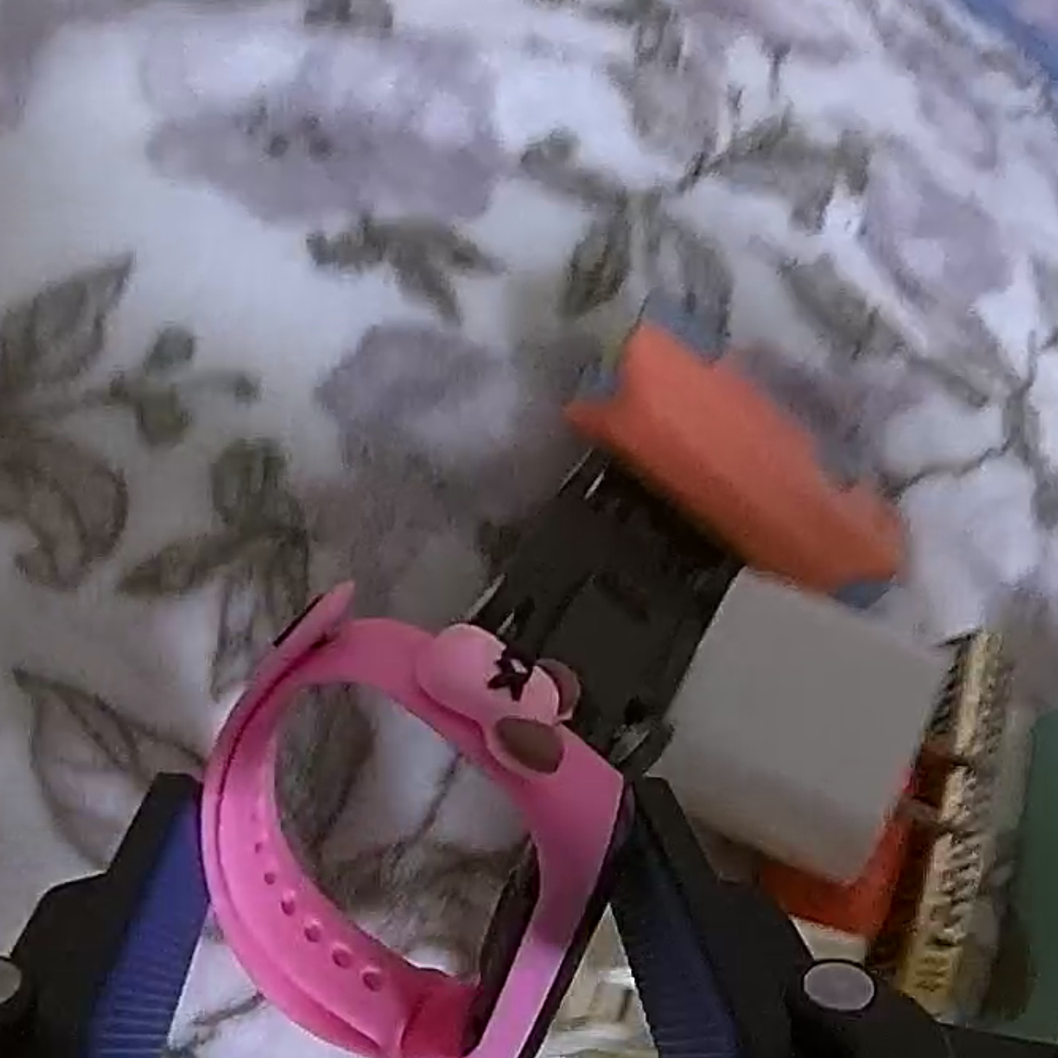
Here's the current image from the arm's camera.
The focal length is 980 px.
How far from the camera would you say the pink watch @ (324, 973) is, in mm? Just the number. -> 122
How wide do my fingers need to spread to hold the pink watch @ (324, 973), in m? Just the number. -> 0.050
